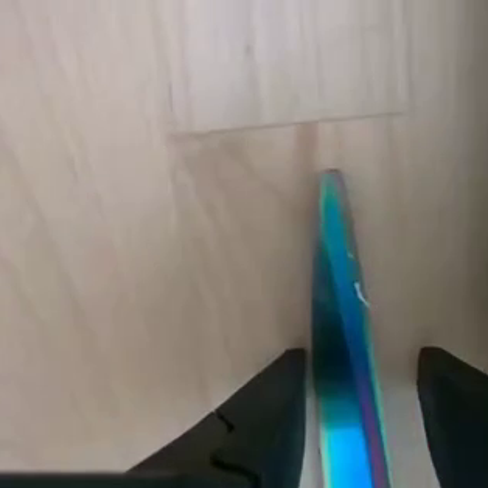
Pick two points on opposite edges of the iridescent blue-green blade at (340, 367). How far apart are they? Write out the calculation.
Actual size ≈ 1.2 cm
Edge pixels: (313, 372), (374, 363)
Size in pixels = sqrt((374 - 313)^2 + (372 - 363)^2) = 62 px
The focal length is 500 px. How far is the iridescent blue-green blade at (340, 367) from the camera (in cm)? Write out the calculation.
Distance = focal length * actual size / size in pixels = 500 * 1.2 / 62 = 9.7 cm
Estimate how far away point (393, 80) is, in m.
0.080
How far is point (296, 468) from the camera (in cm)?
8.9
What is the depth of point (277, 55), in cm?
7.8
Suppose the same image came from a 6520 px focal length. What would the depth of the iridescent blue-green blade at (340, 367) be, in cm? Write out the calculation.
Distance = focal length * actual size / size in pixels = 6520 * 1.2 / 62 = 126.2 cm
